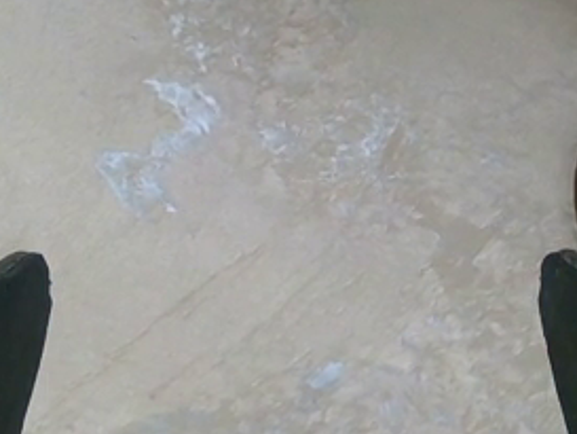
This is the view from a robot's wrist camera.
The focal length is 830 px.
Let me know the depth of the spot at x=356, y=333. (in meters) Approx. 0.352 m
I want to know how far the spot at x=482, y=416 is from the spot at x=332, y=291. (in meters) Approx. 0.085 m
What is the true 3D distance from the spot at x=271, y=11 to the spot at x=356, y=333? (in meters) Approx. 0.141 m
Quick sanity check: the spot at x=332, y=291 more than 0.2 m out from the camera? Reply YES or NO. YES
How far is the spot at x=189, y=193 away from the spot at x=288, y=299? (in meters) Approx. 0.060 m
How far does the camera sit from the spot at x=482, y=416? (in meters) Approx. 0.360 m
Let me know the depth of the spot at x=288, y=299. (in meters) Approx. 0.348 m
